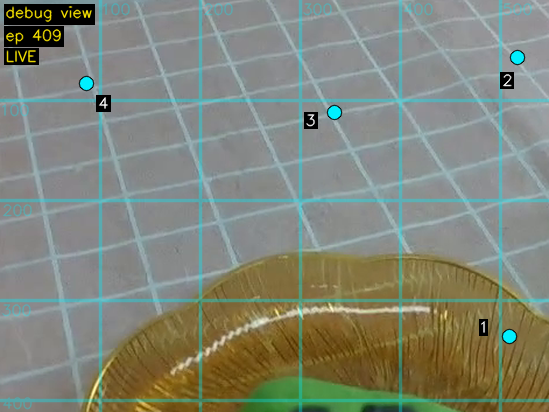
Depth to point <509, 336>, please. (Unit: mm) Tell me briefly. Its depth is about 488 millimeters.
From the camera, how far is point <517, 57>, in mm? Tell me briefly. 713 millimeters.
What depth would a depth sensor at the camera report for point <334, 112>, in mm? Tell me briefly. 664 millimeters or so.
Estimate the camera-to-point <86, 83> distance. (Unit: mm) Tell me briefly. 682 millimeters from the camera.
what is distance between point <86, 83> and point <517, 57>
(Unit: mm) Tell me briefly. Looks like 288 millimeters.
